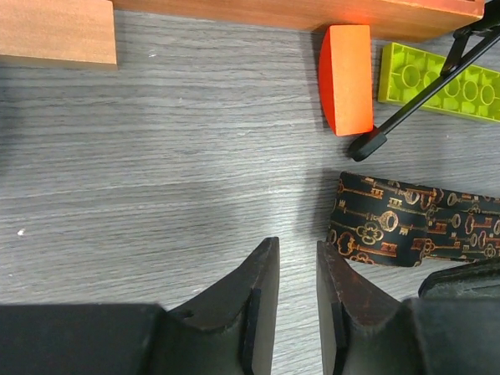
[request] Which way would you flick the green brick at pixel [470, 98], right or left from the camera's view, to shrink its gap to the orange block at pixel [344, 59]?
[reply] left
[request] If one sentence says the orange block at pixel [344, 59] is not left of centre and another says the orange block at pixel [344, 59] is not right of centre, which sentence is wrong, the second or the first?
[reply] the second
